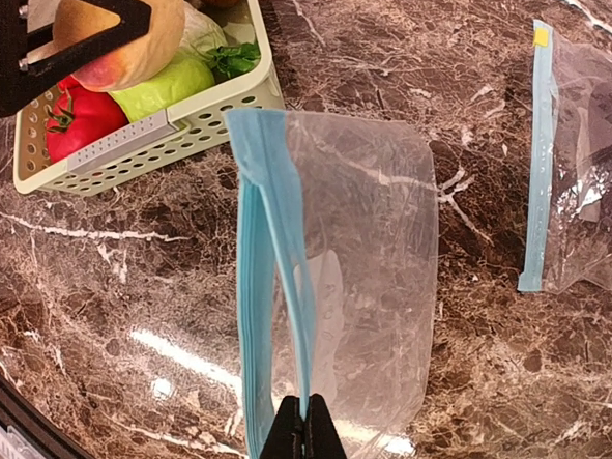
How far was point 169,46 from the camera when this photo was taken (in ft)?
0.527

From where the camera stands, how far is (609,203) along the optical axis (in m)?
0.169

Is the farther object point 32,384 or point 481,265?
point 32,384

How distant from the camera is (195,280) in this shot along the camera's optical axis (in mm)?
254

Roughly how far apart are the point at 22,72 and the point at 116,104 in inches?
5.09

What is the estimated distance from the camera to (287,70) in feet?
0.857

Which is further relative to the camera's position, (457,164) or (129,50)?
(457,164)

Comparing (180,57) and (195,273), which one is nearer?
(180,57)

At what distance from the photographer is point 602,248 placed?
17.7cm

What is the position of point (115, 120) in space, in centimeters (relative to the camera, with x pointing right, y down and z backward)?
(-13.7, -7.8, -22.2)

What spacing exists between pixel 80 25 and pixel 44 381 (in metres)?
0.335

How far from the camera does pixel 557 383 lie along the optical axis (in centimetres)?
19.9

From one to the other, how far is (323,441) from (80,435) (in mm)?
333

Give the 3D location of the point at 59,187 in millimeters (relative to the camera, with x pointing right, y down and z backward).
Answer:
(-192, -33, -230)

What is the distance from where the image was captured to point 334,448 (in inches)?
2.60

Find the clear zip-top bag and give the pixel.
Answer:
(363, 281)

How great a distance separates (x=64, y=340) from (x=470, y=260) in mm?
353

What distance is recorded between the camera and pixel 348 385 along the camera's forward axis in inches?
8.84
